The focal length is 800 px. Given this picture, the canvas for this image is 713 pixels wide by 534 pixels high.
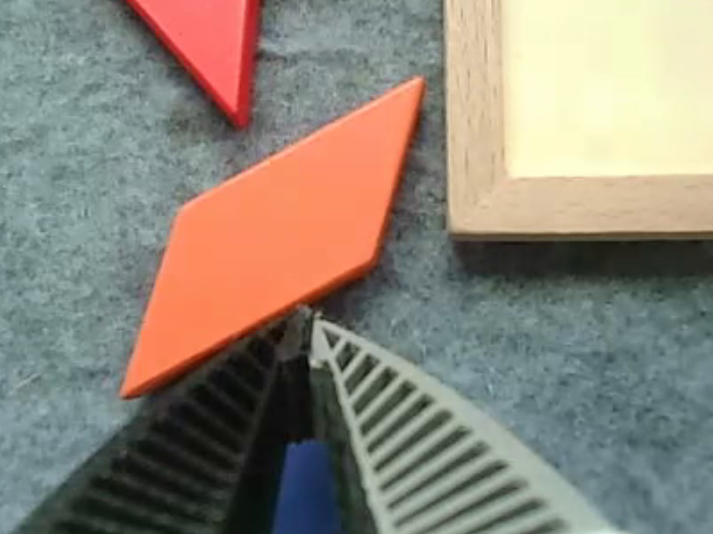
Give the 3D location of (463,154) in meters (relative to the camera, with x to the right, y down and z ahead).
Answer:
(0.018, -0.019, 0.136)

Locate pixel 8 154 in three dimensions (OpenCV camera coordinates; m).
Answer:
(-0.067, -0.022, 0.154)

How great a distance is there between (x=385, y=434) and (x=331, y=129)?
0.06 meters

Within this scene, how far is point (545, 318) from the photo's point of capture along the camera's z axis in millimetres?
140

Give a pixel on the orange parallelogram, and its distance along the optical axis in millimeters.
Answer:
(286, 236), 138 millimeters

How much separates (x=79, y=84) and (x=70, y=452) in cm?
6.9

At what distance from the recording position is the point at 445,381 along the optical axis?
140 mm

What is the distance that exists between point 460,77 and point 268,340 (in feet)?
0.18

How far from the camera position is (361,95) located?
0.15 m

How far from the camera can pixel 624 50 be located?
0.470 feet

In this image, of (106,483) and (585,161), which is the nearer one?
(106,483)

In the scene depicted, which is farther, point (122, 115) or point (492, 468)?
point (122, 115)

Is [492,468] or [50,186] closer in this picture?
[492,468]

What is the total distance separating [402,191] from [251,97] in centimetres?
3.4

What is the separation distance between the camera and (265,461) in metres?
0.11

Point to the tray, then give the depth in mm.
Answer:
[472,2], 140 mm

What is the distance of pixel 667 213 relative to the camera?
0.13m

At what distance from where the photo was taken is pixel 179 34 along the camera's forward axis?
0.474 feet

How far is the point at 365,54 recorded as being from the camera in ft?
0.49
